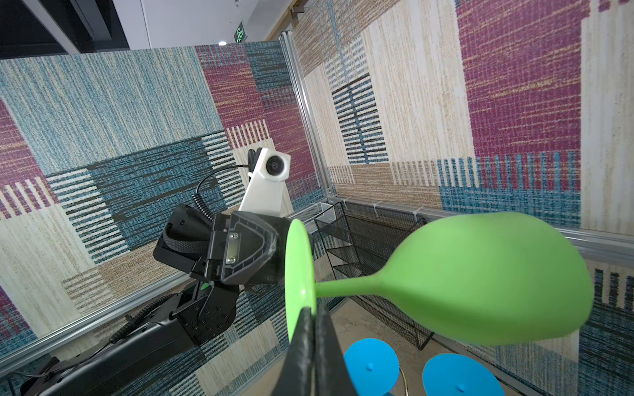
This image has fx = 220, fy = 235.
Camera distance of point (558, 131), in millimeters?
I'd say 330 mm.
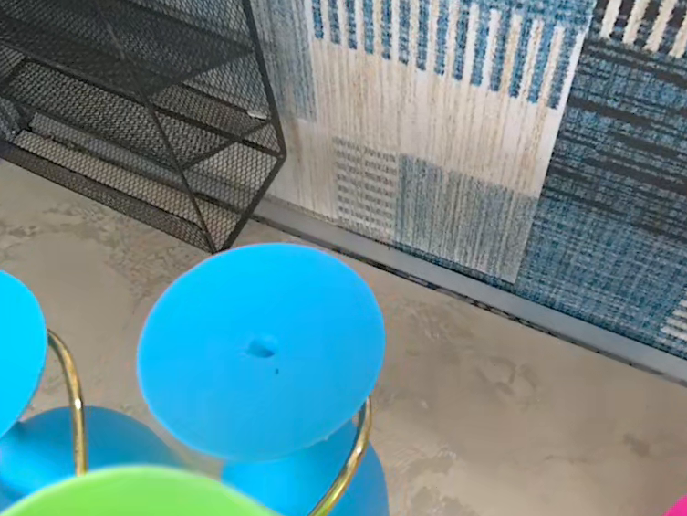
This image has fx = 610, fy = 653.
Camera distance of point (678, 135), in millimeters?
I'd say 433 mm.
